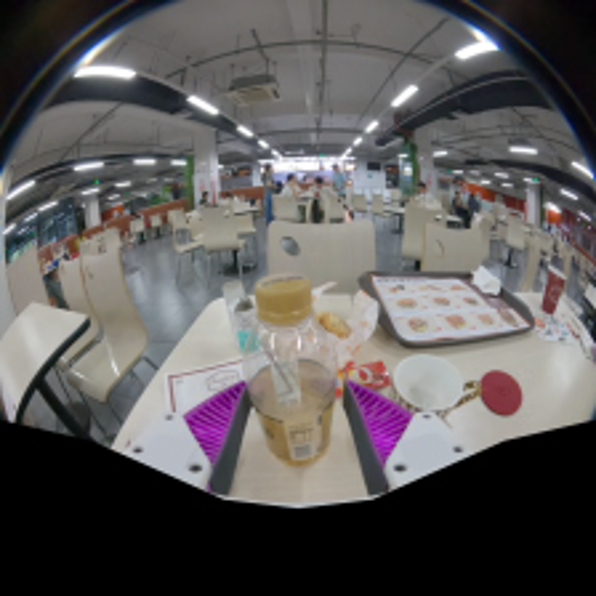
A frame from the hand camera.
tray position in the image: column 443, row 312
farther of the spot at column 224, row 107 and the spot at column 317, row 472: the spot at column 224, row 107
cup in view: yep
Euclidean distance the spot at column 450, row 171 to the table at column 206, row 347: 8471mm
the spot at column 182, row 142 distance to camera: 5188mm
